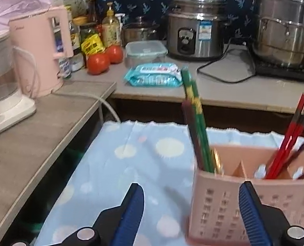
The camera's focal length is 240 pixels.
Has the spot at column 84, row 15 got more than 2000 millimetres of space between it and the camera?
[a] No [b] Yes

a

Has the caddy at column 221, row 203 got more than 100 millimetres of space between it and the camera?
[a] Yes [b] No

a

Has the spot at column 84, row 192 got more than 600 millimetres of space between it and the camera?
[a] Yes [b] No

b

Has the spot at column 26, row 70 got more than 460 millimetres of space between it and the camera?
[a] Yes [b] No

a

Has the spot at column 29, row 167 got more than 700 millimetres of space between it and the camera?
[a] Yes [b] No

b

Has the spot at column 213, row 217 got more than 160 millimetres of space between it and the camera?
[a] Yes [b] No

a

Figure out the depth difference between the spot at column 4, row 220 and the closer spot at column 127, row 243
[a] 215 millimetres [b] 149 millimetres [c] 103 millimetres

a

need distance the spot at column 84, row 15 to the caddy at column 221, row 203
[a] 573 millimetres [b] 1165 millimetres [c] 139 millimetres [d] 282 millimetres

b

